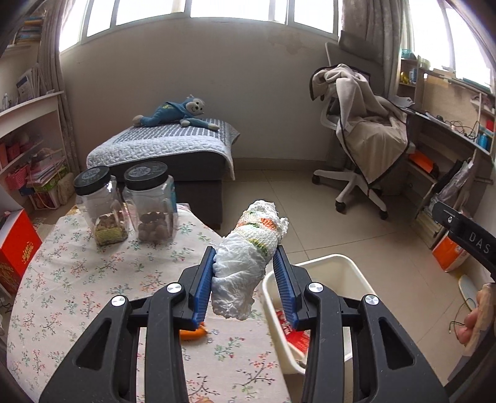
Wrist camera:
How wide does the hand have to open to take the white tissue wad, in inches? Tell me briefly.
Just about 1.1 inches.
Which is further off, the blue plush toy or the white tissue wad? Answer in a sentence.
I think the blue plush toy.
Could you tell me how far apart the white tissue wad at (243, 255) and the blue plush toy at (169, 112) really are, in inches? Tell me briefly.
approx 35.9 inches
